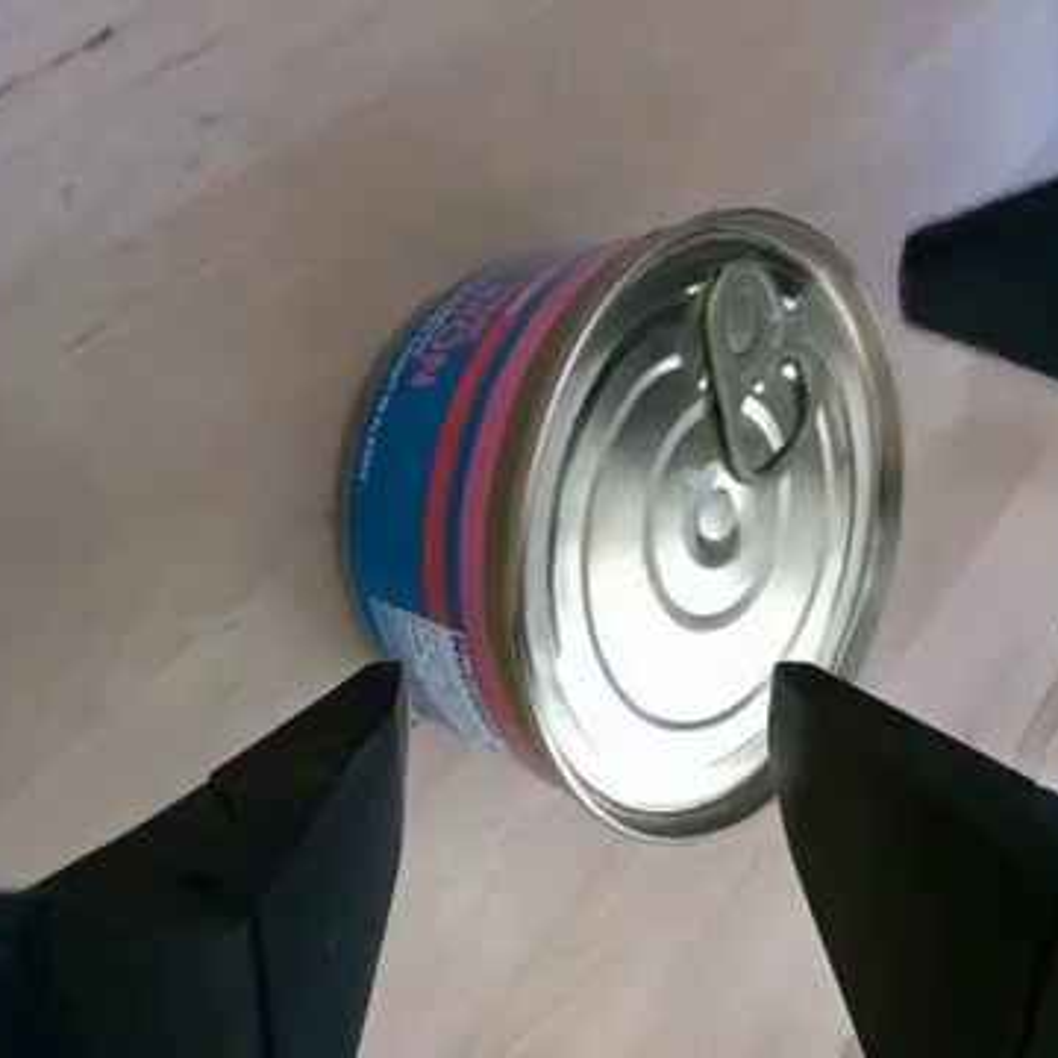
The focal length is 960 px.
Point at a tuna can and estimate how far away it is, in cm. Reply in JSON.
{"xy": [621, 459], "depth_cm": 12.0}
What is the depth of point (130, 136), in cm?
11.3
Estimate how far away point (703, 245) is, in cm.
12.3
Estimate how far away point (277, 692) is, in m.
0.140
